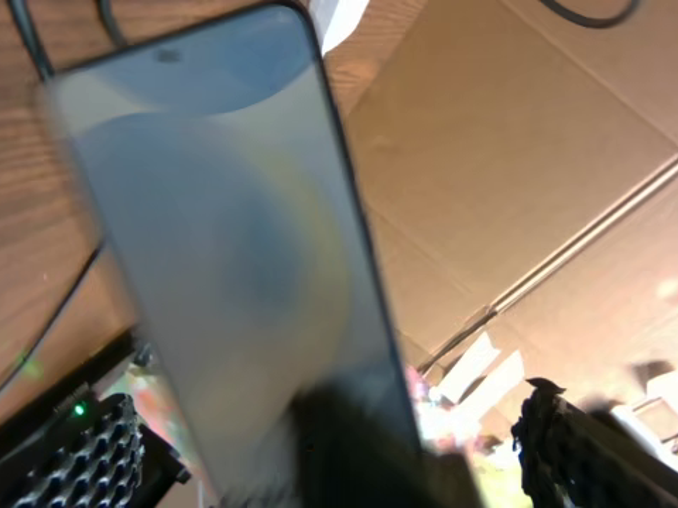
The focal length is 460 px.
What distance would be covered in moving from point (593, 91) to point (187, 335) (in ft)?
2.496

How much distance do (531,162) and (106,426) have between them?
2.619 feet

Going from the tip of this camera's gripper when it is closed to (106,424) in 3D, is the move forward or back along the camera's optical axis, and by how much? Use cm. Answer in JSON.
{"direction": "back", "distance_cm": 2.2}

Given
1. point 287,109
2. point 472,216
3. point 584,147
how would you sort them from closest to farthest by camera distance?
point 287,109 < point 584,147 < point 472,216

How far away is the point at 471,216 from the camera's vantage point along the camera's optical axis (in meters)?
0.829

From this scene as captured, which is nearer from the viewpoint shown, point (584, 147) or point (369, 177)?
point (584, 147)

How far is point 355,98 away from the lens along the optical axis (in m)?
0.735

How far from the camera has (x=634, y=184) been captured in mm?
736

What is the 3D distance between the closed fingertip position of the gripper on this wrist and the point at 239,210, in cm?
5.9

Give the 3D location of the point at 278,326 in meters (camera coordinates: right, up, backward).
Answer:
(-0.018, -0.022, -0.136)

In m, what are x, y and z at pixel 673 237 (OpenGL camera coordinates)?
(0.526, 0.026, -0.745)

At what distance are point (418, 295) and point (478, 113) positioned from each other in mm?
357

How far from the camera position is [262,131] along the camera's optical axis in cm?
12.0

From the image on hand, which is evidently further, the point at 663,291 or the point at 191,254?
the point at 663,291

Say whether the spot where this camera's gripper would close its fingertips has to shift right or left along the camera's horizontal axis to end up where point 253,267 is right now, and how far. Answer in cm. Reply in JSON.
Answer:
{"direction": "left", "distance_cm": 1.9}

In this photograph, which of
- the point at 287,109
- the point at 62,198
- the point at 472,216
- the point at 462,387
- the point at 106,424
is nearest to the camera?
the point at 106,424

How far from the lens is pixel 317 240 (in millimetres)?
129

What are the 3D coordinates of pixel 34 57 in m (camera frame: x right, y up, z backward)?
(-0.117, 0.076, -0.169)

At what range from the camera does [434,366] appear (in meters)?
0.973

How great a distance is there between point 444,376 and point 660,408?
384 mm

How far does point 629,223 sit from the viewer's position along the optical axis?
757 mm

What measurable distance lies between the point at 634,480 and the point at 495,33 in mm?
767

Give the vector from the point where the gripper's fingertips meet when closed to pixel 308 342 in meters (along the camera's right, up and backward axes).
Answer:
(-0.004, 0.007, -0.044)

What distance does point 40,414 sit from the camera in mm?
444

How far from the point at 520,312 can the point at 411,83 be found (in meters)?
0.458

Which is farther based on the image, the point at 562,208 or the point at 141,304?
the point at 562,208

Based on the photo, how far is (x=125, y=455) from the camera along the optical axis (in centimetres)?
8.0
